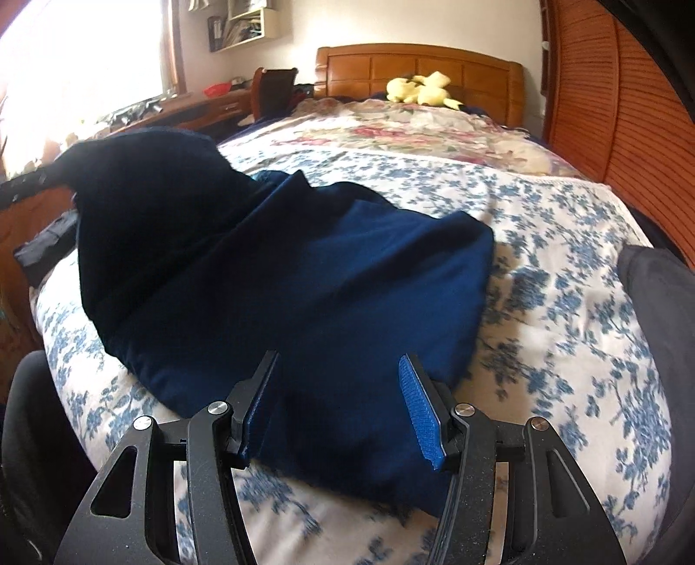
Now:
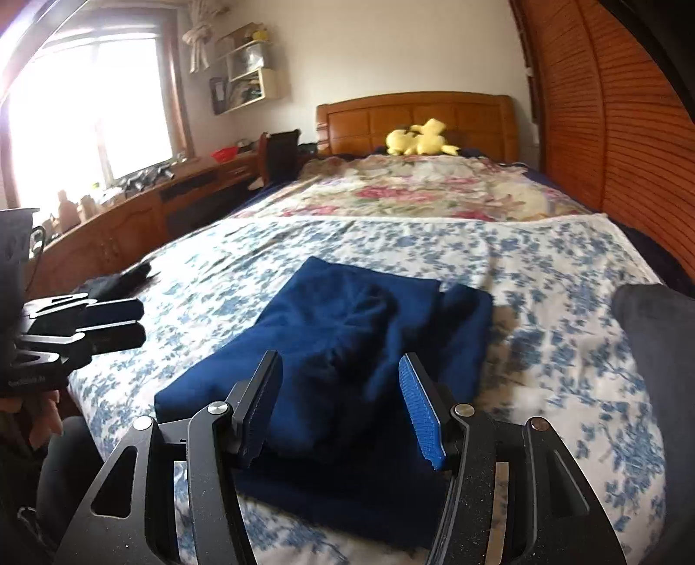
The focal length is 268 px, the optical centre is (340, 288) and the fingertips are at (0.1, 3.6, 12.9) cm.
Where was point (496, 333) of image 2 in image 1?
[497, 268]
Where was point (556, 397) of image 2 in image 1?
[565, 341]
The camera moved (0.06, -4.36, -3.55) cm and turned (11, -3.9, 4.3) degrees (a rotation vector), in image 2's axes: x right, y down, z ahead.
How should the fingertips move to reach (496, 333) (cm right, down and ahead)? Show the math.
Same point in image 1: (497, 268)
Lens distortion: too large to triangulate
Depth ≈ 29.0 cm
Right of the camera ≈ 19.5 cm
Down from the camera ≈ 5.7 cm
From the fingertips = (right, down, depth) - fingertips = (19.5, 5.7, 29.0) - (0.1, 3.6, 12.9) = (19.4, 2.1, 16.1) cm
Between the fingers? no
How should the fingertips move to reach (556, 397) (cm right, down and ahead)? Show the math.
Same point in image 1: (565, 341)
Lens distortion: too large to triangulate
Depth ≈ 17.9 cm
Right of the camera ≈ 20.9 cm
Down from the camera ≈ 10.5 cm
From the fingertips = (right, down, depth) - fingertips = (20.9, 10.5, 17.9) - (0.1, 3.6, 12.9) = (20.8, 6.9, 5.0) cm
Between the fingers? no
